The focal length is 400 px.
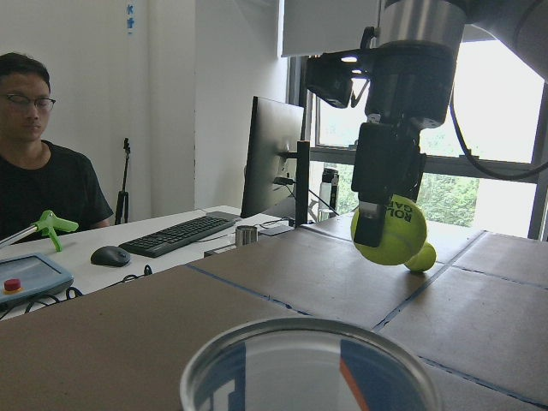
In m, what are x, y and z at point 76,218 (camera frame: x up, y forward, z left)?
(-0.039, 1.420, 0.705)

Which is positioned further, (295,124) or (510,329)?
(295,124)

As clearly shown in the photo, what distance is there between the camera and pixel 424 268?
2.638 feet

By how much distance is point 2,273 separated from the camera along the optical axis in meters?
0.90

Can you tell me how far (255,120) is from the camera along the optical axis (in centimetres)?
103.1

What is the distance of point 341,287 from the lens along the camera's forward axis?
2.387 ft

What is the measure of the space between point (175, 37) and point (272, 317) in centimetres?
217.3

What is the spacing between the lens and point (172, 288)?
2.276ft

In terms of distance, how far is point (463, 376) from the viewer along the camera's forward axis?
1.554 feet

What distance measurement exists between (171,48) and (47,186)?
1.35 metres

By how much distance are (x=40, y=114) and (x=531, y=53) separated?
4.519 feet

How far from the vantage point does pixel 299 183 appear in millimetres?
1280

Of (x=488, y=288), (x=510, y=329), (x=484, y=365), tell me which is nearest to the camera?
(x=484, y=365)

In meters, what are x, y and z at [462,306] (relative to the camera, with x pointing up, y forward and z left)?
(-0.164, 0.666, -0.315)

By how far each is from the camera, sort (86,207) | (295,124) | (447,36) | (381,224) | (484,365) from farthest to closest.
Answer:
1. (86,207)
2. (295,124)
3. (484,365)
4. (381,224)
5. (447,36)

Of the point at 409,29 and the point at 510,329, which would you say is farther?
the point at 510,329

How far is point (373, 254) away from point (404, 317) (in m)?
0.23

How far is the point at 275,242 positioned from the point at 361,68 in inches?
25.03

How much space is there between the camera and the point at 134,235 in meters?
1.33

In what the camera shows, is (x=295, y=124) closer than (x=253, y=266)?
No

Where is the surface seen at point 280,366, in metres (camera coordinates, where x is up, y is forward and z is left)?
(-0.190, 0.479, -0.007)

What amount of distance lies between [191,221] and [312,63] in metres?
1.16

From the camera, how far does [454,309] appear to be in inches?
25.73
